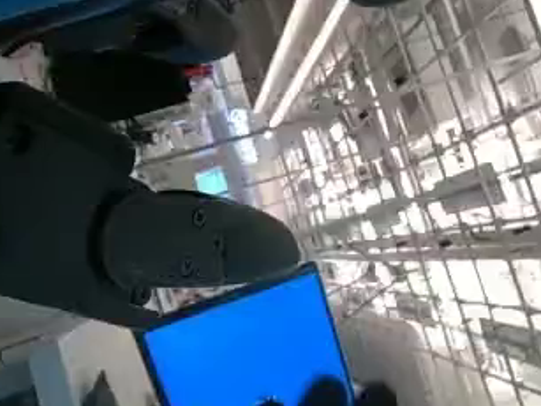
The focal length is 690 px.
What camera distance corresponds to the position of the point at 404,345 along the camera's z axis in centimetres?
597.6

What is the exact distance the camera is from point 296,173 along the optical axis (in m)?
5.828

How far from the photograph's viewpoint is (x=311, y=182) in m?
5.857

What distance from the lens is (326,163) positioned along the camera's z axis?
5.880 metres

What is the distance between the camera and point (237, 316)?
1.196m

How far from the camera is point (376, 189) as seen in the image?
19.290 feet

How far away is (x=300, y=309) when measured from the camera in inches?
47.66
